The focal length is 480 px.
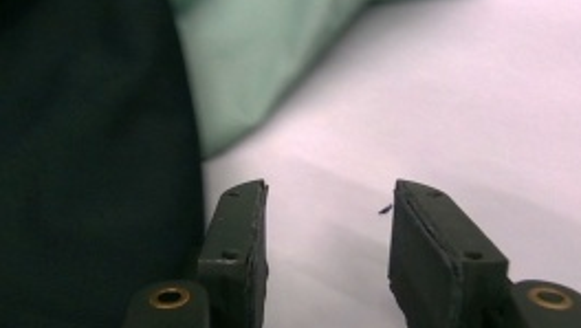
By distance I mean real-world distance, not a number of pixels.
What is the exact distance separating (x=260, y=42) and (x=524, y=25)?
8.4 centimetres

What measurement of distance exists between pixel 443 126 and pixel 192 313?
10.1cm

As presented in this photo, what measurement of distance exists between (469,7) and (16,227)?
15.6 cm

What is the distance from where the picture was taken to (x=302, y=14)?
158 mm

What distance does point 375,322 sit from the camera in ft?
0.39

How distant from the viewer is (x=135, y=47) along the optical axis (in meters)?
0.16

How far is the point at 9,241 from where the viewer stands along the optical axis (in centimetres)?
13.6

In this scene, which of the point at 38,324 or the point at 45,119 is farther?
the point at 45,119

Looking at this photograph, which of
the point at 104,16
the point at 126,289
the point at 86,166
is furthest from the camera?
the point at 104,16

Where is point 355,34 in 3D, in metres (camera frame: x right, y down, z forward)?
(0.021, -0.042, 0.158)

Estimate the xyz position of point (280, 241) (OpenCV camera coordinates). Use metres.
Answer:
(-0.003, 0.021, 0.130)

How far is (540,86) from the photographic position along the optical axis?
0.14 m

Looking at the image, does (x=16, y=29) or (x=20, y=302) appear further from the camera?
(x=16, y=29)

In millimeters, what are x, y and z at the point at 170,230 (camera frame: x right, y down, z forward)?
(-33, 18, 131)

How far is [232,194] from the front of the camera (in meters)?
0.10

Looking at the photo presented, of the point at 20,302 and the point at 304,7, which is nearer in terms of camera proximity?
the point at 20,302

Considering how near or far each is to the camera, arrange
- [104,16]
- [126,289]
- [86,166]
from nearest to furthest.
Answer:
[126,289], [86,166], [104,16]

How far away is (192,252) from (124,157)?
0.142 ft

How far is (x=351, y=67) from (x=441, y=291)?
0.309 feet

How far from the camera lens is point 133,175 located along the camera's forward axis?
0.14 meters

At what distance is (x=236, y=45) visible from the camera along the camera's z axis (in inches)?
6.23

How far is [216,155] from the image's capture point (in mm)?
145
